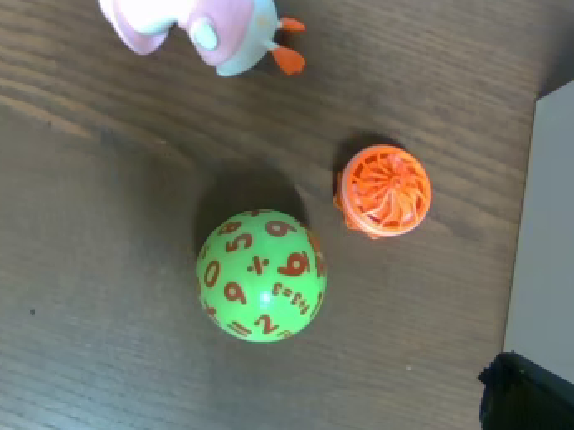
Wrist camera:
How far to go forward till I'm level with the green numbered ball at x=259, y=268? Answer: 135 millimetres.
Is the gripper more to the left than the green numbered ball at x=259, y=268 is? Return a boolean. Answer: true
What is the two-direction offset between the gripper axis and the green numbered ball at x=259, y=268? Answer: 20 millimetres to the right, 67 millimetres down.
